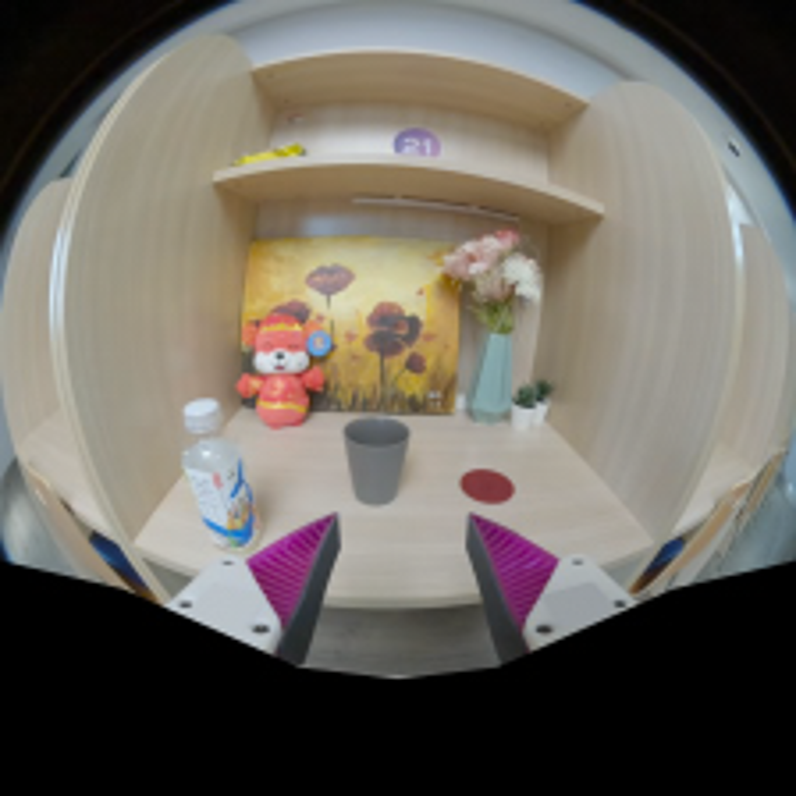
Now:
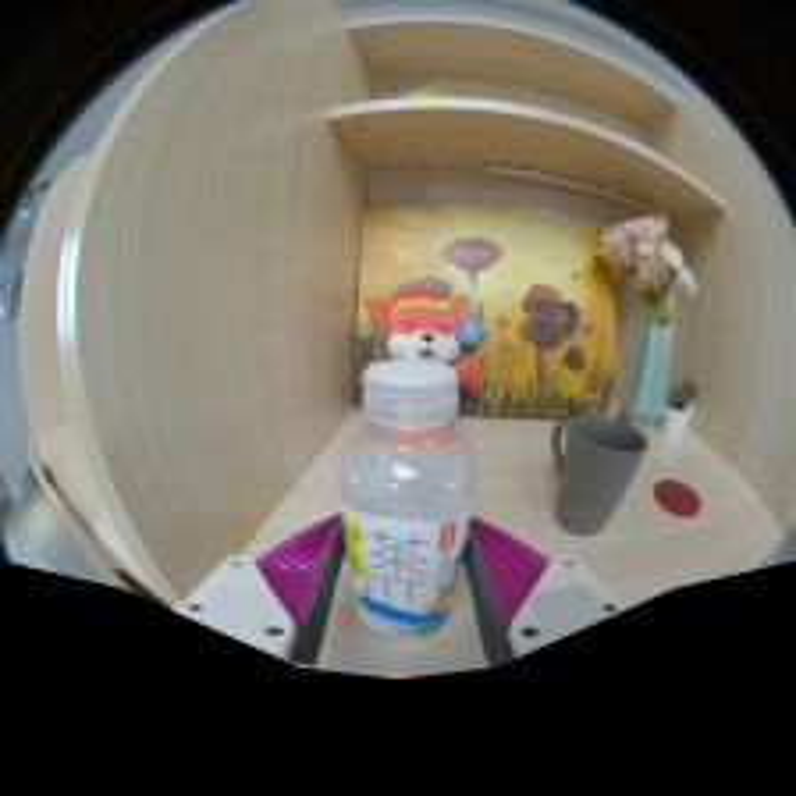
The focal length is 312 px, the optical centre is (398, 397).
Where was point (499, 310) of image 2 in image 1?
[348, 326]
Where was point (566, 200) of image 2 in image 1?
[427, 220]
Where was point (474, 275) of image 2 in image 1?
[330, 297]
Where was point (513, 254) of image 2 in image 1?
[364, 276]
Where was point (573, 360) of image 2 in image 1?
[414, 365]
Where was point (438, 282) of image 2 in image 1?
[300, 305]
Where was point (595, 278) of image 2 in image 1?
[440, 293]
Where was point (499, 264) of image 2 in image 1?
[351, 286]
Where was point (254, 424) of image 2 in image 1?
[159, 426]
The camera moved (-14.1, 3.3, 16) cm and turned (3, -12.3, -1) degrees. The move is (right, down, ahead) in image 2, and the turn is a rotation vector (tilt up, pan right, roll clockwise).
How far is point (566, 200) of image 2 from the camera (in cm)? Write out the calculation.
Same point in image 1: (427, 220)
Lens distortion: too large to triangulate
Estimated depth ≈ 48.7 cm
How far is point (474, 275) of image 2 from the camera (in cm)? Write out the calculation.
Same point in image 1: (330, 297)
Lens distortion: too large to triangulate
Estimated depth ≈ 51.6 cm
